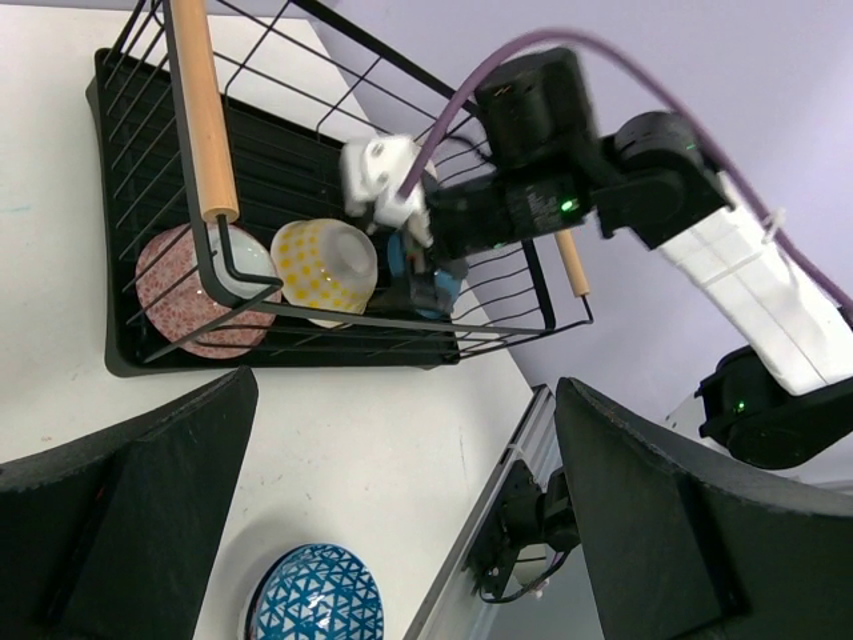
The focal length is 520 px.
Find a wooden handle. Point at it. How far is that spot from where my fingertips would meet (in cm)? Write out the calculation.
Where the fingertips would meet: at (403, 385), depth ≈ 14.9 cm
Wooden handle: at (203, 103), depth ≈ 27.6 cm
Forward = object depth - fingertip depth = 27.6 - 14.9 = 12.7 cm
Right of the fingertips ≈ -11.2 cm
Down from the fingertips ≈ -13.5 cm
Straight-line distance = sqrt(forward^2 + right^2 + down^2) = sqrt(12.7^2 + (-11.2)^2 + (-13.5)^2) = 21.7 cm
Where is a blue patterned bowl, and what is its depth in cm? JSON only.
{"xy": [317, 594], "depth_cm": 44.4}
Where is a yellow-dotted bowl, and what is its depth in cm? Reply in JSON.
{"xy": [327, 266], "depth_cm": 48.6}
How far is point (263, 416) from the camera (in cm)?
50.1
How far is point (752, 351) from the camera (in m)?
0.463
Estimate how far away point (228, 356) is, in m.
0.421
